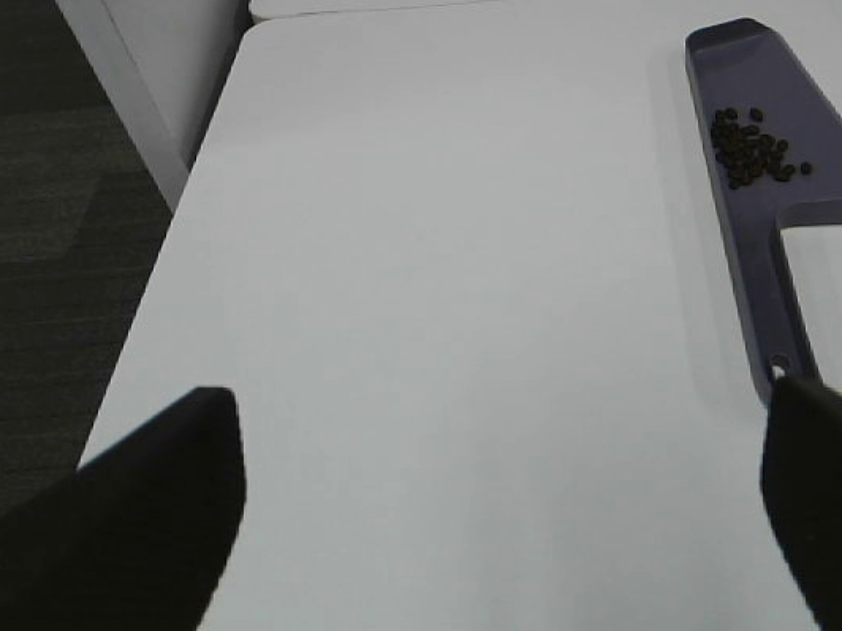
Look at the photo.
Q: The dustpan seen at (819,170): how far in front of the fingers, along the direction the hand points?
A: Around 14.8 inches
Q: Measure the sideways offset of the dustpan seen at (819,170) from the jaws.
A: 8.2 inches right
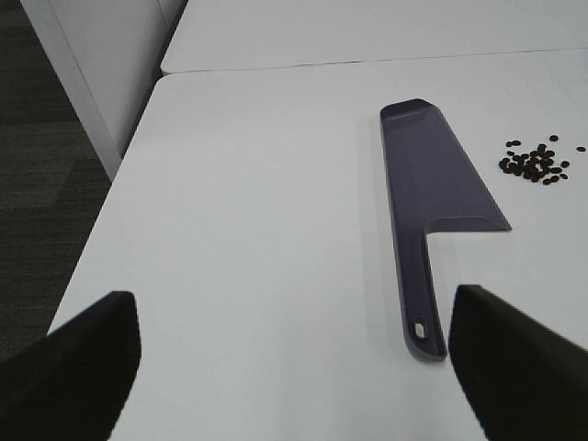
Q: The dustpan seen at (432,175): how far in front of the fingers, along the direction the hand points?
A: Around 14.5 inches
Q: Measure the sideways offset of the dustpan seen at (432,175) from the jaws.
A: 6.2 inches right
